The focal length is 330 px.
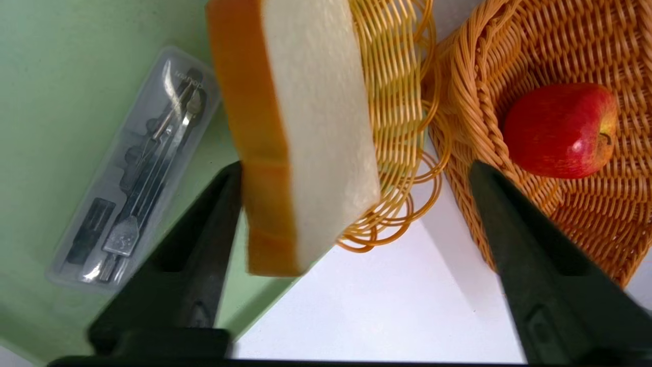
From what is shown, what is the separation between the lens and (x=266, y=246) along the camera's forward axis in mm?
111

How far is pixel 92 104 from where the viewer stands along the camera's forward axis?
0.522 feet

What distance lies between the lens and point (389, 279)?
277mm

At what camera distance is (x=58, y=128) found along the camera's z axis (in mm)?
154

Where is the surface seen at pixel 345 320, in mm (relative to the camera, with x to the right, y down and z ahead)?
(13, 106, 260)

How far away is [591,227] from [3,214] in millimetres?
464

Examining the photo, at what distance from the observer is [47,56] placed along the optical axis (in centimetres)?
14.8

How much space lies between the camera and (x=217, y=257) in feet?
0.291

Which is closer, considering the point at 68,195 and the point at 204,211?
the point at 204,211

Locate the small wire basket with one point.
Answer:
[403, 77]

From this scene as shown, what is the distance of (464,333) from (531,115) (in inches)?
8.86

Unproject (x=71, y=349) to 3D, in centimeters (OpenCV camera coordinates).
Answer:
(-13.4, 8.6, 17.1)

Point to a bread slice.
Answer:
[301, 128]

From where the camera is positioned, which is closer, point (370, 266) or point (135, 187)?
point (135, 187)

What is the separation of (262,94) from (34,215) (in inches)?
5.58

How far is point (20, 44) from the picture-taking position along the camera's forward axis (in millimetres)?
144

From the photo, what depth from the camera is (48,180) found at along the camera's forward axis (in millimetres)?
156

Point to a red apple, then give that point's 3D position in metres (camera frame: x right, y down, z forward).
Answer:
[558,129], at (0.170, -0.042, 0.243)

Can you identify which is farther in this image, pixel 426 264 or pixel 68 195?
pixel 426 264

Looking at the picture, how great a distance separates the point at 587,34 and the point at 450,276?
236 mm
